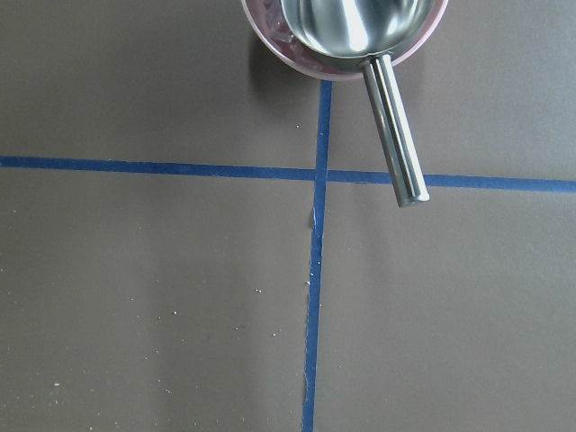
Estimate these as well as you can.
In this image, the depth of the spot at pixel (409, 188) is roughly 0.25 metres.
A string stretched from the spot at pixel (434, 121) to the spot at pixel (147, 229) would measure 0.27 metres.
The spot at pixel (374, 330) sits 0.37 metres from the camera.
